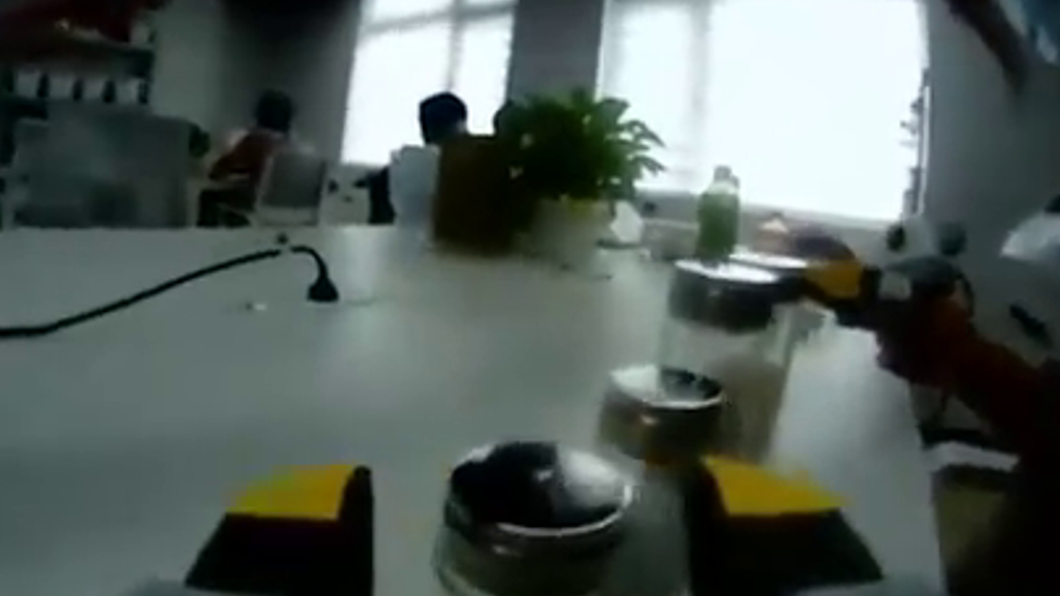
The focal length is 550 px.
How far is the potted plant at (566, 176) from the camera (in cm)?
119.0
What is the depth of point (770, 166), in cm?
243.8
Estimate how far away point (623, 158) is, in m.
1.124
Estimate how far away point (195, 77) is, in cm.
431.6
